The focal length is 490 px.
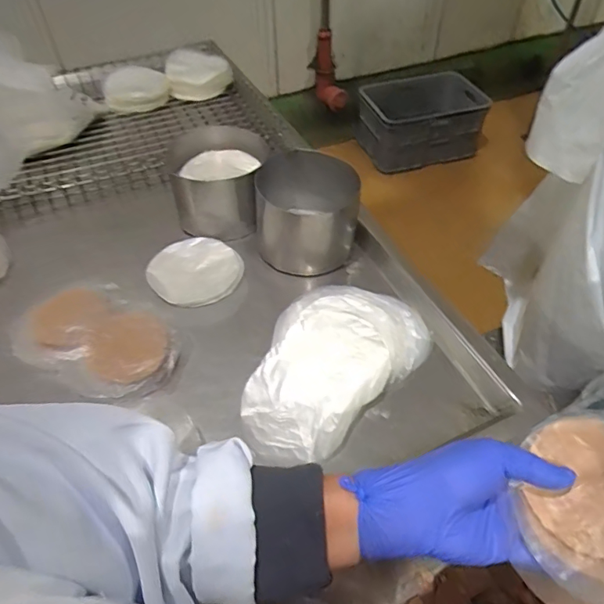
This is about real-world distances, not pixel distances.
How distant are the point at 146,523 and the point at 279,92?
2.43m

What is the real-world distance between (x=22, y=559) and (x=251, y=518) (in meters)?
0.13

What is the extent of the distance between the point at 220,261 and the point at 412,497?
443 millimetres

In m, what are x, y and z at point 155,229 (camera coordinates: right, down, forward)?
(-0.229, -0.113, 0.770)

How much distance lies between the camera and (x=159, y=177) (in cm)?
81.3

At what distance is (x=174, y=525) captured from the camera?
0.31 meters

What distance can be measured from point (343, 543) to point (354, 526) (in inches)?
0.50

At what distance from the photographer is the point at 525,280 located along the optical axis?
1.02 metres

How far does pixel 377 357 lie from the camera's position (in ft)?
1.81

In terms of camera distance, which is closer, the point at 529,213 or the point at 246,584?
the point at 246,584

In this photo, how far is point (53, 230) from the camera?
0.76m

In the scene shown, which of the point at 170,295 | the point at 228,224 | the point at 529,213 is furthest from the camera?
the point at 529,213

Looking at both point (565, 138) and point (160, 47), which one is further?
point (160, 47)

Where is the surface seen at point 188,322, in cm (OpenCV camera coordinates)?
(-14.1, 2.6, 61.3)

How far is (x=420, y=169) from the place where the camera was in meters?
2.21

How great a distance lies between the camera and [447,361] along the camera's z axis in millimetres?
571

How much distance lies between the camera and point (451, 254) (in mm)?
1956

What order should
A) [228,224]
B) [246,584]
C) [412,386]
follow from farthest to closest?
[228,224], [412,386], [246,584]

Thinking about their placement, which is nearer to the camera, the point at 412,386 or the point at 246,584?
the point at 246,584

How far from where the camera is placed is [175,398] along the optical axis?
1.780 ft

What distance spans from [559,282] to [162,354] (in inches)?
23.94

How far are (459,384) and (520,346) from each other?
41.7 cm

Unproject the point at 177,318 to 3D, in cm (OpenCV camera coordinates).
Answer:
(-15.5, 2.1, 61.5)
